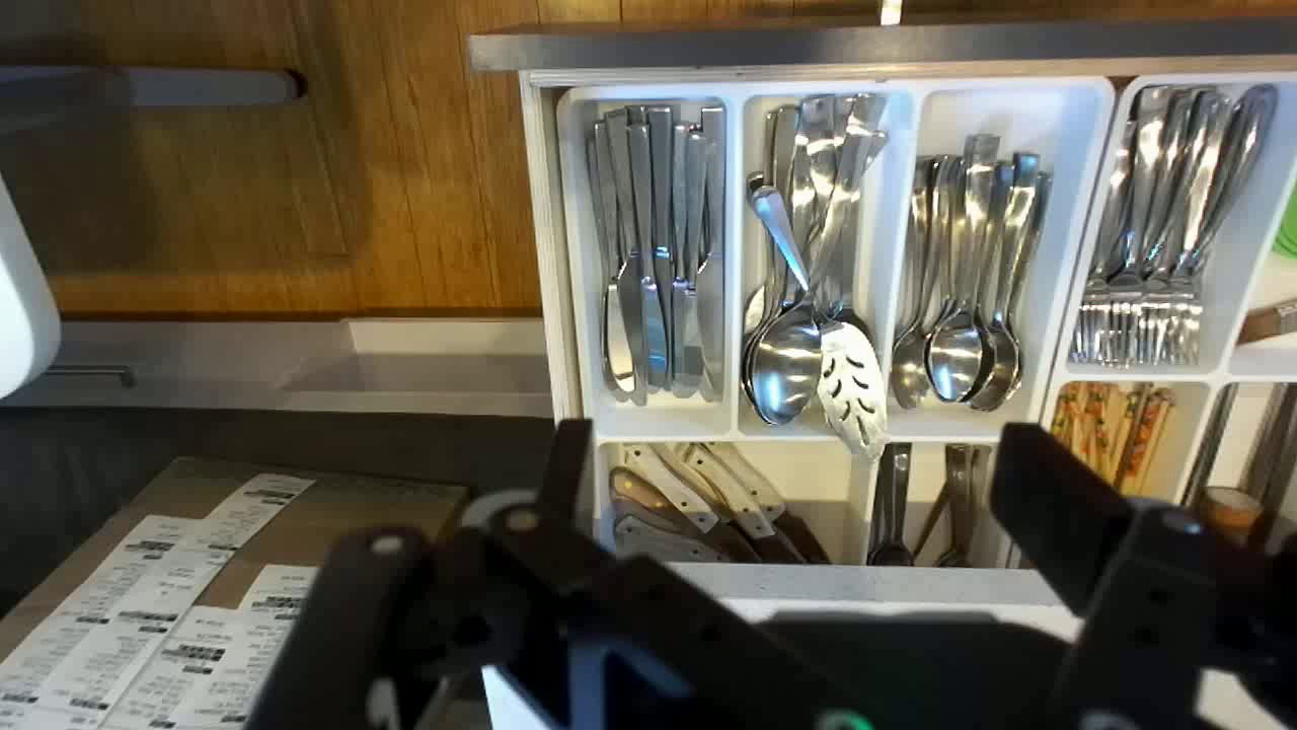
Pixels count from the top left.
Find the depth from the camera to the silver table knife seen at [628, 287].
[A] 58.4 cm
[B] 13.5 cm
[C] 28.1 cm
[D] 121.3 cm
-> [A] 58.4 cm
